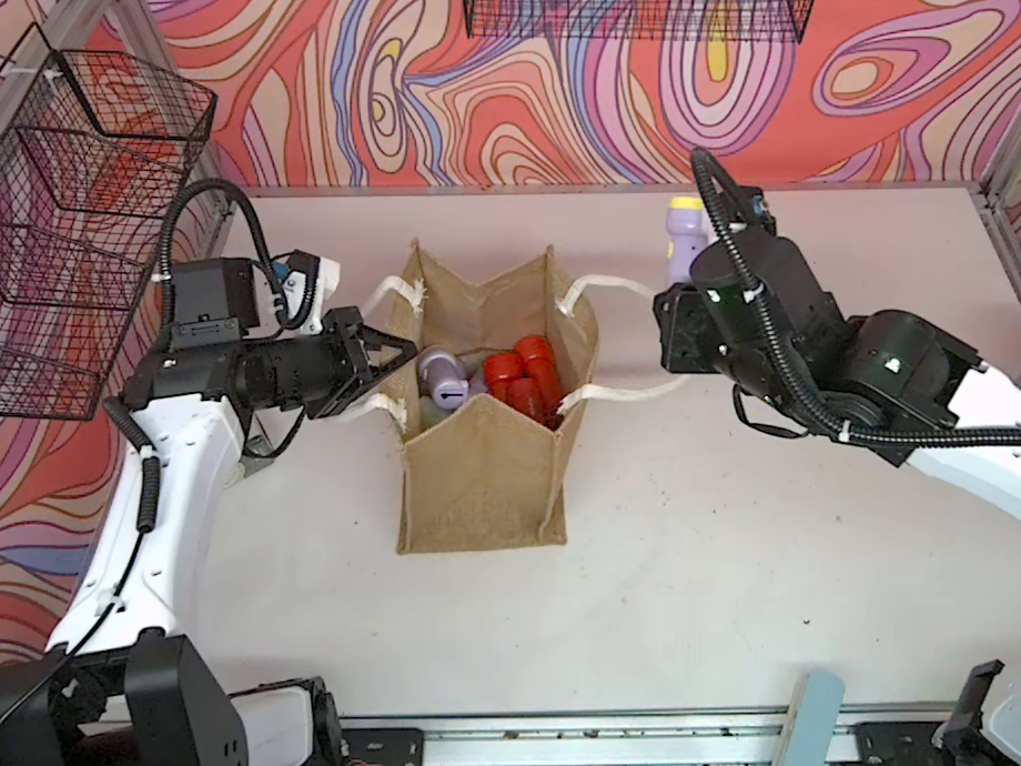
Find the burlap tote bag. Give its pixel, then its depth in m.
(495, 476), 0.813 m
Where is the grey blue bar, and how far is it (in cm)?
(819, 691), 77.3 cm
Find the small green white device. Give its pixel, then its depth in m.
(244, 466), 0.915 m
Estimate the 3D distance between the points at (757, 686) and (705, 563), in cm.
12.8
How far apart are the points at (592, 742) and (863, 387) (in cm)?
52.0
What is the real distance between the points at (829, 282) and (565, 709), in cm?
63.7
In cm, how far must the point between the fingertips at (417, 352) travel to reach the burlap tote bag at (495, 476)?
14.8
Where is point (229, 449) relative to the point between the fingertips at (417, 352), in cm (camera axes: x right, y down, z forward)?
-8.3, 4.2, -23.4
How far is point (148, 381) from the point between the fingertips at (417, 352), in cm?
26.7
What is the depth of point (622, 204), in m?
1.245
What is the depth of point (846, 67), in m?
1.109
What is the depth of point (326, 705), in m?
0.677
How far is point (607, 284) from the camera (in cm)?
82.4
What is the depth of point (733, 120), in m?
1.173
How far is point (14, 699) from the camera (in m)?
0.389
